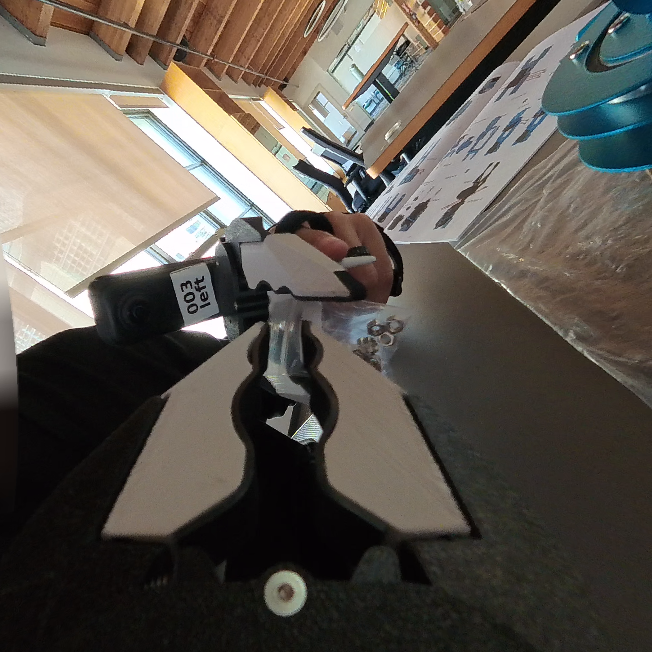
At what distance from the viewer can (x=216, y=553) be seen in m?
0.065

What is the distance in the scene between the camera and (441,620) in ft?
0.153

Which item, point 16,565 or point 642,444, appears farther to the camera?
point 642,444

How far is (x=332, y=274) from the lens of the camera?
137 millimetres

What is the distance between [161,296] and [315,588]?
0.219 meters

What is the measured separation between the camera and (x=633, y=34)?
14.7 cm

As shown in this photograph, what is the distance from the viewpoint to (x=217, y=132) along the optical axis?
4.638 m

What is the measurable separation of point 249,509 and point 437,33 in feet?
22.249

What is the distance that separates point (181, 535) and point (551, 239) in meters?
0.251

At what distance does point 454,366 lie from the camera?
0.220 meters

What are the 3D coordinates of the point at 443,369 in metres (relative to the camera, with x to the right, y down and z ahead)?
(0.069, 0.029, 0.227)

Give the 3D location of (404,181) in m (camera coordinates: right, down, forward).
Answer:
(0.112, -0.211, 0.588)

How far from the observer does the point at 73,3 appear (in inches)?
134.76

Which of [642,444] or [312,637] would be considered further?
[642,444]

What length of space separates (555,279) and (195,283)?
21.5cm

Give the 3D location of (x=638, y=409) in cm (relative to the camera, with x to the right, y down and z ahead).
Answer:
(10.4, 3.0, 13.2)

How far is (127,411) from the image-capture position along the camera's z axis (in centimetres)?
30.0

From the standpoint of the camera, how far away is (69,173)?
7.599ft

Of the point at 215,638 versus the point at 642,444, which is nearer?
the point at 215,638

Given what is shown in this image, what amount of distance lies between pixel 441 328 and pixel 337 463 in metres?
0.201

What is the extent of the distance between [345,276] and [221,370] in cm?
5.9
